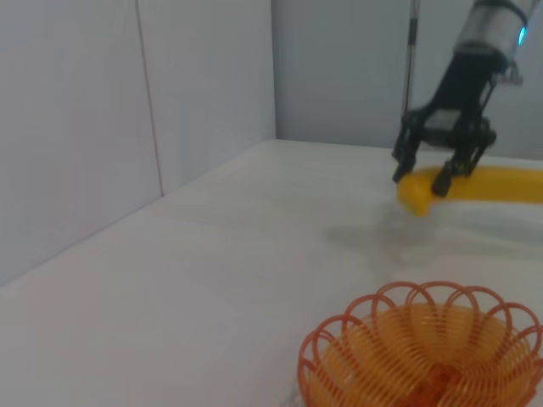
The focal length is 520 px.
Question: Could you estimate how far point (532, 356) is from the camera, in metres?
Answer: Around 0.318 metres.

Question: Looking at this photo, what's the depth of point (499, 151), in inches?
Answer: Around 33.5 inches.

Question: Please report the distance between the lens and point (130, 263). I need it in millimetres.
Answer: Around 541 millimetres.

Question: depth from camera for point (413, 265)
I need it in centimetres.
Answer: Around 50.5 centimetres.

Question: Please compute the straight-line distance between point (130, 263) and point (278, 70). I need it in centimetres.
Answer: Around 54.8 centimetres.

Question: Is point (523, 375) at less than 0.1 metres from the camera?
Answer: No.

